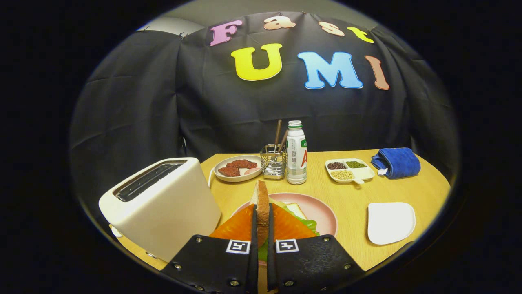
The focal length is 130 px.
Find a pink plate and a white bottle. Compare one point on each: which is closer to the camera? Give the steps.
Pink plate: at (324, 212), depth ≈ 23.9 cm
White bottle: at (296, 152), depth ≈ 35.6 cm
Compare the depths: 23.9 < 35.6
Closer: pink plate
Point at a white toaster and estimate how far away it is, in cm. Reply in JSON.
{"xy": [163, 200], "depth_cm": 12.1}
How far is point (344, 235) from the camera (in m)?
0.169
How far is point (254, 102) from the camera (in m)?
0.702
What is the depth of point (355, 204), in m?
0.248
